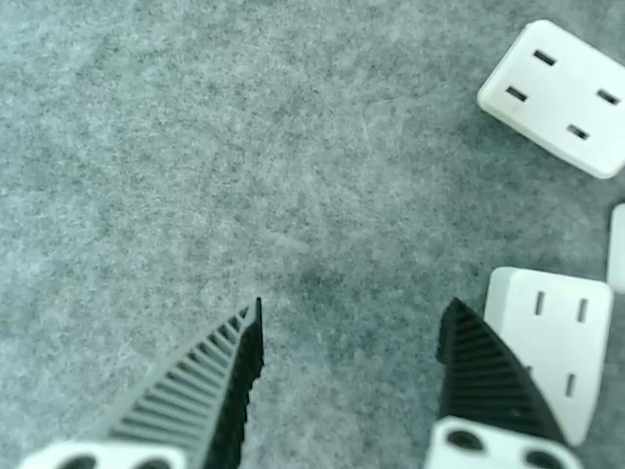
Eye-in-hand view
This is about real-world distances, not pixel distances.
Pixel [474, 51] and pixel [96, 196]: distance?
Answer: 145 mm
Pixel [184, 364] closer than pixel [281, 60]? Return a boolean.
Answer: True
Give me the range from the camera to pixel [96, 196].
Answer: 156 mm
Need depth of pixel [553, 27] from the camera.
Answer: 131 mm
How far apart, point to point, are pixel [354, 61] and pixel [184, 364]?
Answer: 119 mm
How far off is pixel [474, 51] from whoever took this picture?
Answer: 160 mm
